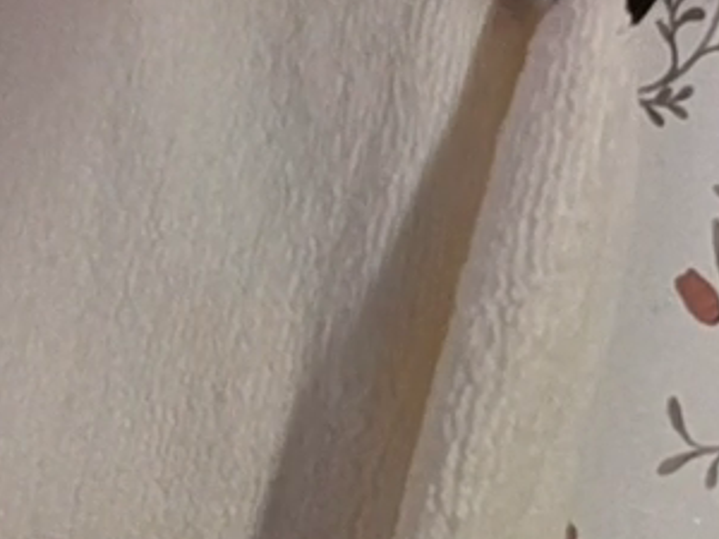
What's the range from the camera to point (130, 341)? about 11 cm
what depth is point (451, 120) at about 12 cm
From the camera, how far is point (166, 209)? about 12 cm
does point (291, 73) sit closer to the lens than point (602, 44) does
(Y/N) N
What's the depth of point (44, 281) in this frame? about 11 cm
